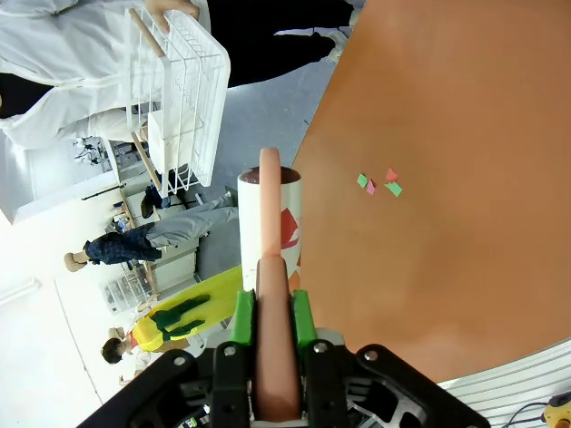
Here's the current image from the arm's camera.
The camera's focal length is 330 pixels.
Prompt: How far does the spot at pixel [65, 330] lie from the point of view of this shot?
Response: 4.25 m, roughly.

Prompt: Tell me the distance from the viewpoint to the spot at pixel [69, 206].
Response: The depth is 4.10 m.

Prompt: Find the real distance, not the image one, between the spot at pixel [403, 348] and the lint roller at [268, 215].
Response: Roughly 0.62 m in a straight line.

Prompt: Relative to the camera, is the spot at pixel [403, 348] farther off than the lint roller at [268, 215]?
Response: Yes

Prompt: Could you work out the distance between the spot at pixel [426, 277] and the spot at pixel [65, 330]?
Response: It's about 5.59 m.

